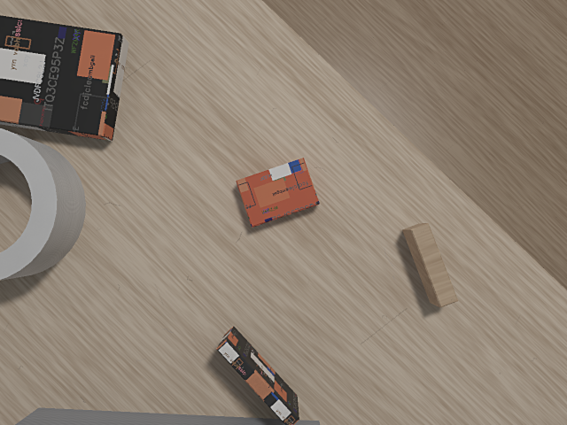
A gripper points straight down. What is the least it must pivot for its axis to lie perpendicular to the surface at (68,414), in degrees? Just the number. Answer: 90
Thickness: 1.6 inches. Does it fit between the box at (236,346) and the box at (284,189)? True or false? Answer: True.
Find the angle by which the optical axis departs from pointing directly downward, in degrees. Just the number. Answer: 2
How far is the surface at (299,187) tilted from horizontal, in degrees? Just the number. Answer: 0
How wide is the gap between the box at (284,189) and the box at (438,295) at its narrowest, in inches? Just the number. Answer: 2.8
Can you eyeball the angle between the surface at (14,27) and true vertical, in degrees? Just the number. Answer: 90
